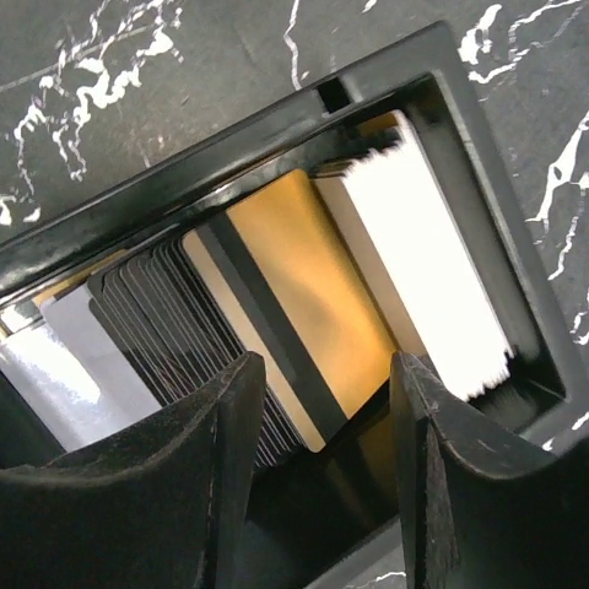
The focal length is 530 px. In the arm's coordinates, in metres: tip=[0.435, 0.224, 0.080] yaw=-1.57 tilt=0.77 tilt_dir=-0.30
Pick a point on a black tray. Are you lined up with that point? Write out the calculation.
Black tray: at (138, 205)
Where the gripper would land, going straight down: (300, 338)
Error right in the image ≈ -0.046 m
Error up in the image ≈ 0.042 m
Image right, in the arm's axes = (cos(yaw), sin(yaw)) = (cos(-1.57), sin(-1.57)) = (0.001, -1.000)
Image up, in the arm's axes = (-sin(yaw), cos(yaw)) = (1.000, 0.001)
Move = error right × image right + error up × image up = -0.046 × (0.001, -1.000) + 0.042 × (1.000, 0.001) = (0.042, 0.046) m
New position = tip + move = (0.435, 0.224) + (0.042, 0.046) = (0.477, 0.270) m
Length of the move = √(0.042² + 0.046²) = 0.062 m
Lined up (within 0.02 m)? 0.062 ≥ 0.02, so no
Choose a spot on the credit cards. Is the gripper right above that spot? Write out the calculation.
Credit cards: at (309, 288)
Where the gripper would land, going straight down: (300, 338)
Error right in the image ≈ 0.004 m
Error up in the image ≈ 0.016 m
Image right, in the arm's axes = (cos(yaw), sin(yaw)) = (cos(-1.57), sin(-1.57)) = (0.001, -1.000)
Image up, in the arm's axes = (-sin(yaw), cos(yaw)) = (1.000, 0.001)
Move = error right × image right + error up × image up = 0.004 × (0.001, -1.000) + 0.016 × (1.000, 0.001) = (0.016, -0.004) m
New position = tip + move = (0.435, 0.224) + (0.016, -0.004) = (0.451, 0.220) m
Length of the move = √(0.016² + (-0.004)²) = 0.016 m
Lined up (within 0.02 m)? 0.016 < 0.02, so yes
